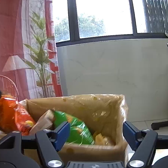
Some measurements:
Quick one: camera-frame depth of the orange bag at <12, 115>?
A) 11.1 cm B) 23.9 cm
B
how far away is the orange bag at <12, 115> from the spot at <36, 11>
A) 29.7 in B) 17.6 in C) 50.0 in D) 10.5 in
C
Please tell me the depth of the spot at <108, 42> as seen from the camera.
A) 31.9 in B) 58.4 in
B
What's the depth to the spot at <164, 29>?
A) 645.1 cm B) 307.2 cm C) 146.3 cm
C
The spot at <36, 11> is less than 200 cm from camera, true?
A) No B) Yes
B
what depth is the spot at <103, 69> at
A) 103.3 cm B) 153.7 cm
B
